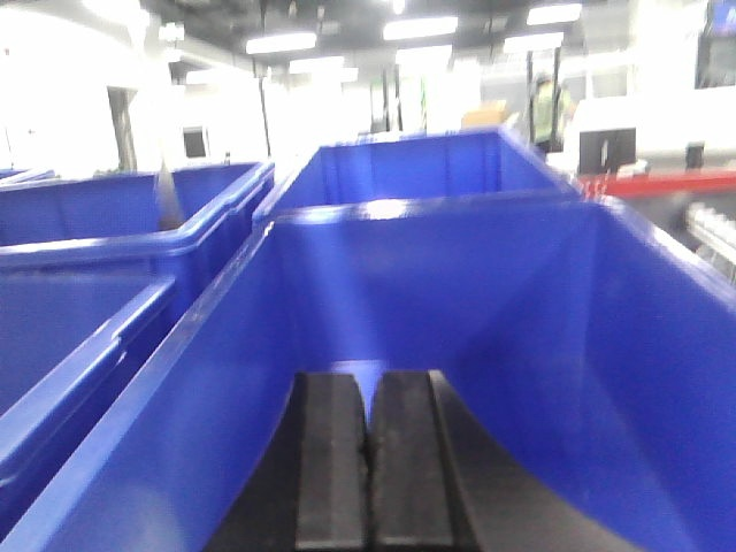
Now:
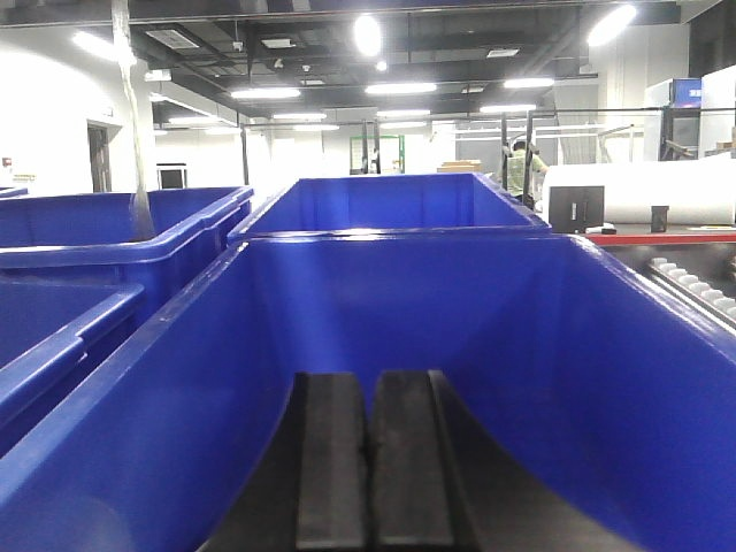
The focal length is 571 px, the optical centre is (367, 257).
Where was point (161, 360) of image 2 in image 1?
[196, 361]
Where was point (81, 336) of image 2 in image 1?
[118, 336]
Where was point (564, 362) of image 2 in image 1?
[596, 329]
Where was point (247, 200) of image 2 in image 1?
[270, 174]
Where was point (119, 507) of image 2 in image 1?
[167, 509]
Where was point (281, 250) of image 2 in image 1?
[306, 232]
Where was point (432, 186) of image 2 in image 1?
[457, 146]
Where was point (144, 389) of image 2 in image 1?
[182, 392]
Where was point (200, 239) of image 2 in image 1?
[226, 222]
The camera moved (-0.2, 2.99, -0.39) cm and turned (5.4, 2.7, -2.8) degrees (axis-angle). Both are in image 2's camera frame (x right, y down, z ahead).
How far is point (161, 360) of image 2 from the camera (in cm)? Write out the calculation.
Same point in image 1: (196, 361)
Lens distortion: small
With the camera's turn undone = (196, 361) rotated by (-5.4, -2.7, 2.8) degrees = (156, 410)
Parallax in y = 410 - 360 = 50 px
Pixels from centre = 410 - 257 = 153 px
Depth = (focal length * move down - pixels from centre * move ahead) / parallax = (571 * 2.99 - 153 * (-0.39)) / 50 = (1707.29 - (-59.67)) / 50 = 1766.96 / 50 = 35.3 cm
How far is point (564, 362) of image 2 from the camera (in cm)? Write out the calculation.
Same point in image 1: (596, 329)
Lens distortion: small
With the camera's turn undone = (596, 329) rotated by (-5.4, -2.7, 2.8) degrees = (564, 393)
Parallax in y = 393 - 362 = 31 px
Pixels from centre = 393 - 257 = 136 px
Depth = (focal length * move down - pixels from centre * move ahead) / parallax = (571 * 2.99 - 136 * (-0.39)) / 31 = (1707.29 - (-53.04)) / 31 = 1760.33 / 31 = 56.8 cm
